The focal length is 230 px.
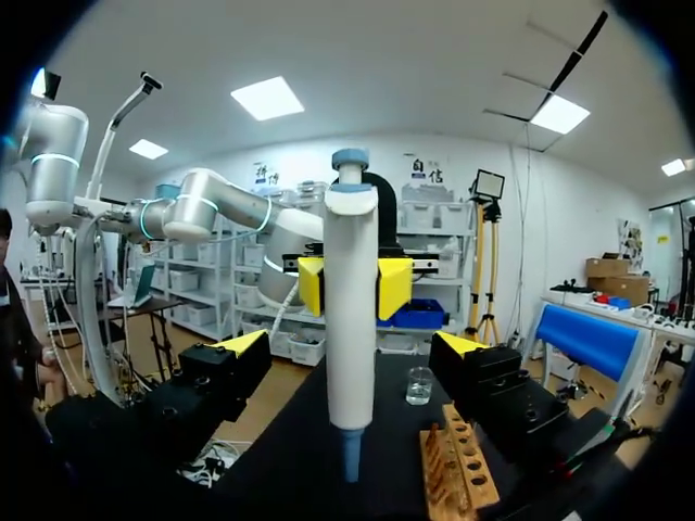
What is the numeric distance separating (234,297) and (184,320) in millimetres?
1121

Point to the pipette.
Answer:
[350, 327]

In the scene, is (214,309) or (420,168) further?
(214,309)

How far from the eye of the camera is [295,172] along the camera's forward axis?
267.5 centimetres

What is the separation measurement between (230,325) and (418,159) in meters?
2.975

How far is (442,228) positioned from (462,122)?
1.319 meters

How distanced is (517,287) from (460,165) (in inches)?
61.70

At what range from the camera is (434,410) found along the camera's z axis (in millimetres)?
416

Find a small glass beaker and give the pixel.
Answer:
[420, 384]

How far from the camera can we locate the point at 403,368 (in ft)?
2.170

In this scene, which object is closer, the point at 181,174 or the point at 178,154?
the point at 178,154

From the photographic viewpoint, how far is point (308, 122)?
7.632ft

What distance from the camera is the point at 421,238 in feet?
7.123

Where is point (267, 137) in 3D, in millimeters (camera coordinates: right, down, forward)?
(-1128, -1552, 2627)

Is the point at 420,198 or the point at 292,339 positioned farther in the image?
the point at 420,198

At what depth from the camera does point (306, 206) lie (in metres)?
2.055

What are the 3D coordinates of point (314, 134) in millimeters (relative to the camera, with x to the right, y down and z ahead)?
(-479, -1513, 2593)

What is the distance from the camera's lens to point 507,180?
220.6 cm

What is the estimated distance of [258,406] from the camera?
4.189ft
